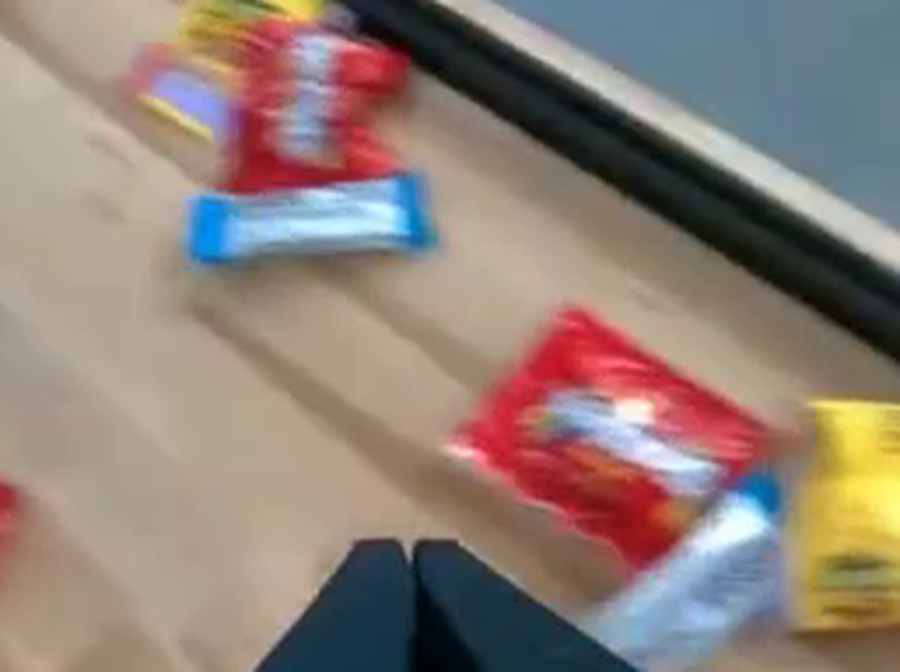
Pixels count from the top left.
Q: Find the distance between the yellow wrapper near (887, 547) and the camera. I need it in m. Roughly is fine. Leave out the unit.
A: 0.34
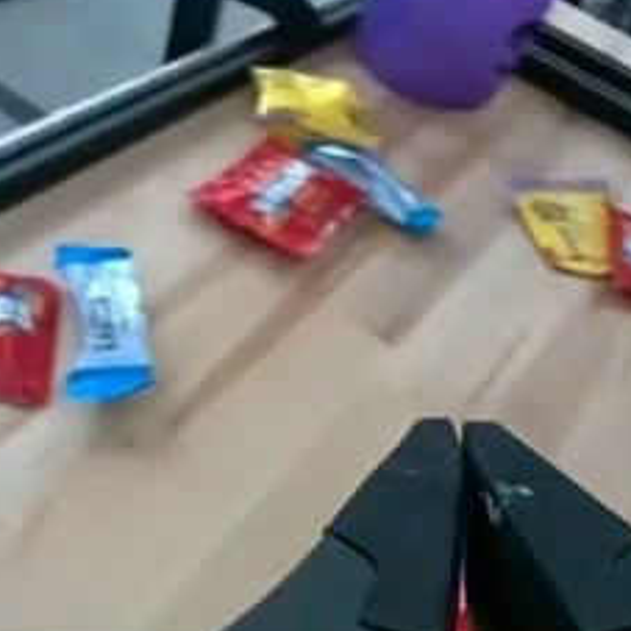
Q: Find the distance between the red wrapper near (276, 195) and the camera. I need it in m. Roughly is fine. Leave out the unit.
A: 0.48
